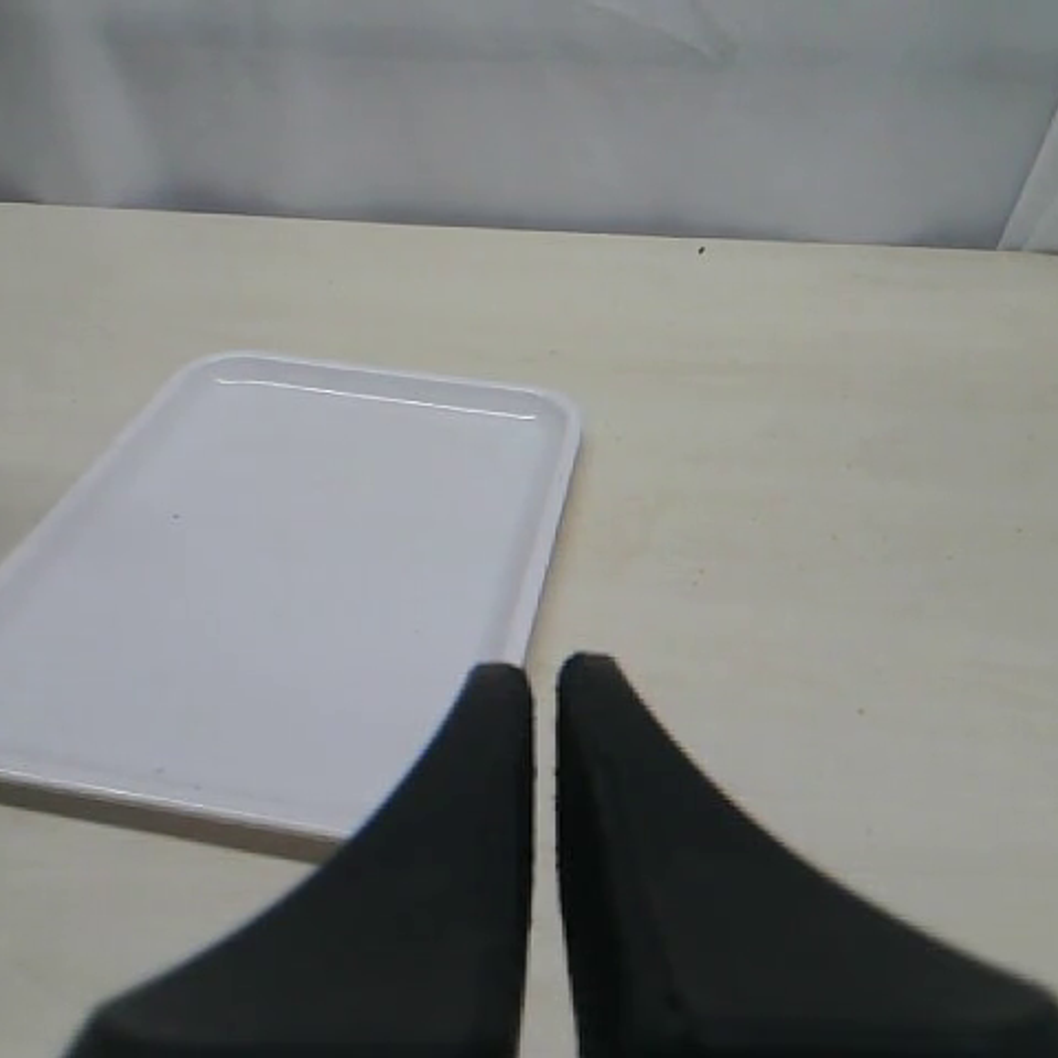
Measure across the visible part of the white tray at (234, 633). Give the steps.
Physical span ≈ 19.6 cm
Opposite edges: (22, 542), (528, 631)
Span in pixels = √((528 - 22)² + (631 - 542)²) = 514 px
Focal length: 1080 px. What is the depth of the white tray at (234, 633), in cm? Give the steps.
Distance from the camera = focal length × physical span / span in pixels = 1080 × 19.6 / 514 = 41.2 cm
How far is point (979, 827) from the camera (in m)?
0.33
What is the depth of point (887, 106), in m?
0.63
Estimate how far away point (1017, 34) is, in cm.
60.0
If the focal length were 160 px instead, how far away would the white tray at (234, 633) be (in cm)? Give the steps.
Distance from the camera = focal length × physical span / span in pixels = 160 × 19.6 / 514 = 6.1 cm
